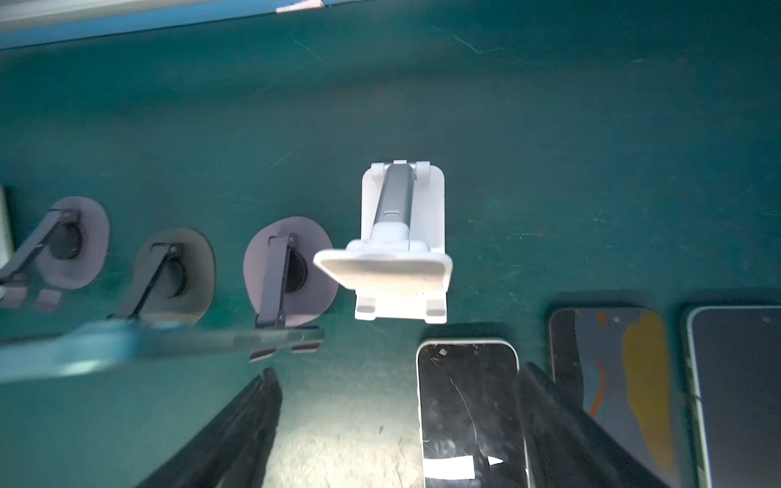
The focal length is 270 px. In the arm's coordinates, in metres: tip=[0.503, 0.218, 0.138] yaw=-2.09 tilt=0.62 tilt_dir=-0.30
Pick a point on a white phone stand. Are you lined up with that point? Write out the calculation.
White phone stand: at (401, 245)
Going straight down, the gripper lands at: (412, 317)
Gap right in the image ≈ 0.001 m
Gap up in the image ≈ 0.047 m
Image right, in the arm's axes = (cos(yaw), sin(yaw)) = (cos(-2.09), sin(-2.09)) = (-0.496, -0.868)
Image up, in the arm's axes = (-sin(yaw), cos(yaw)) = (0.868, -0.496)
Move = gap right × image right + gap up × image up = 0.001 × (-0.496, -0.868) + 0.047 × (0.868, -0.496) = (0.040, -0.024) m
New position = tip + move = (0.503, 0.218) + (0.040, -0.024) = (0.543, 0.194) m
Length of the move = √(0.040² + (-0.024)²) = 0.047 m
Lined up (within 0.02 m)? 0.047 ≥ 0.02, so no
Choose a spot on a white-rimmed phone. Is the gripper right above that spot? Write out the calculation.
White-rimmed phone: at (468, 406)
Going straight down, the gripper lands at: (412, 317)
Gap right in the image ≈ 0.039 m
Gap up in the image ≈ -0.058 m
Image right, in the arm's axes = (cos(yaw), sin(yaw)) = (cos(-2.09), sin(-2.09)) = (-0.496, -0.868)
Image up, in the arm's axes = (-sin(yaw), cos(yaw)) = (0.868, -0.496)
Move = gap right × image right + gap up × image up = 0.039 × (-0.496, -0.868) + (-0.058) × (0.868, -0.496) = (-0.070, -0.005) m
New position = tip + move = (0.503, 0.218) + (-0.070, -0.005) = (0.433, 0.213) m
Length of the move = √((-0.070)² + (-0.005)²) = 0.070 m
Lined up (within 0.02 m)? 0.070 ≥ 0.02, so no
